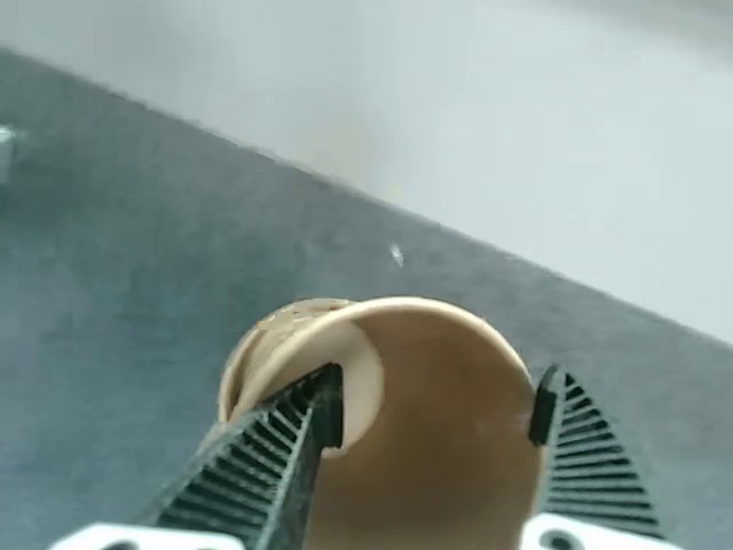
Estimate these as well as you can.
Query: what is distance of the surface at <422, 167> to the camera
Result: 42.9 centimetres.
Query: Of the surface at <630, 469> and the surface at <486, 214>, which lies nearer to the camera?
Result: The surface at <630, 469> is in front.
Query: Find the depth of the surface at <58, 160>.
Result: Close to 42.9 centimetres.
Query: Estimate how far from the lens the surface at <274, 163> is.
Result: About 45.7 centimetres.
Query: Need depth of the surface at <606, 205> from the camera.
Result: Roughly 38.7 centimetres from the viewpoint.
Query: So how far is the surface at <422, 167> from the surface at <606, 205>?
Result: About 14.5 centimetres apart.
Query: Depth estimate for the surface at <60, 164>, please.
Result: Around 42.8 centimetres.
